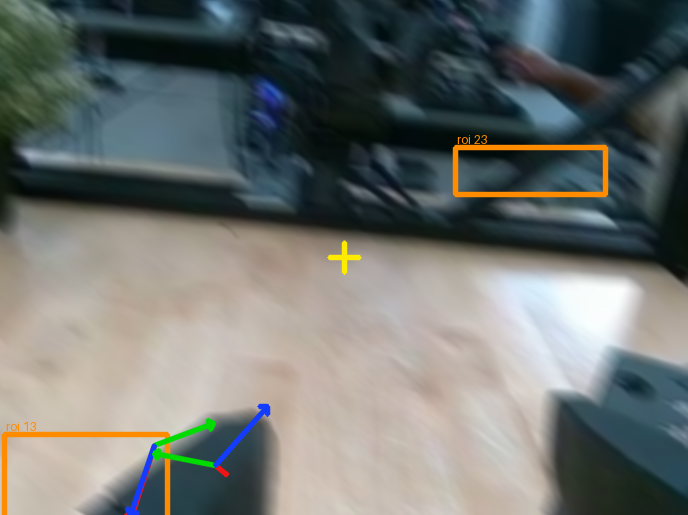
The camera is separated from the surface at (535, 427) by 455 millimeters.
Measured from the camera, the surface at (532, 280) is 701 millimeters away.
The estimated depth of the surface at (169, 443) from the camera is 397 millimeters.
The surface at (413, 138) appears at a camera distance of 1120 millimeters.
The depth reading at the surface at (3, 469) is 362 millimeters.
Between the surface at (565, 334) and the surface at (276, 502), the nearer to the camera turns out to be the surface at (276, 502).
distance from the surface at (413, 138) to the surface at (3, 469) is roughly 851 millimeters
